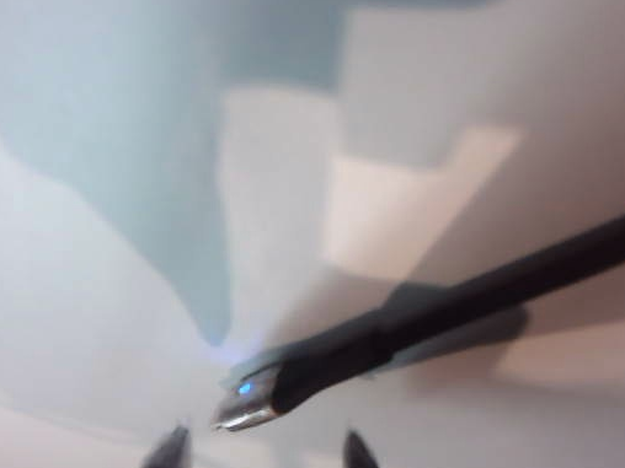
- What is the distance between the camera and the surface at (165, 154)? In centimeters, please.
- The camera is 8 cm from the surface at (165, 154).
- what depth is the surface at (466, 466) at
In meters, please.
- The surface at (466, 466) sits about 0.14 m away.
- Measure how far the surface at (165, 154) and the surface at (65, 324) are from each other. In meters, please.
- Roughly 0.06 m in a straight line.
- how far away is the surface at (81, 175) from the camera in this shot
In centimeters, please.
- Roughly 8 cm from the viewpoint.
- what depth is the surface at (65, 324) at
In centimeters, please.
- That's 12 cm.
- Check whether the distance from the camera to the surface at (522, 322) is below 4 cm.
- no
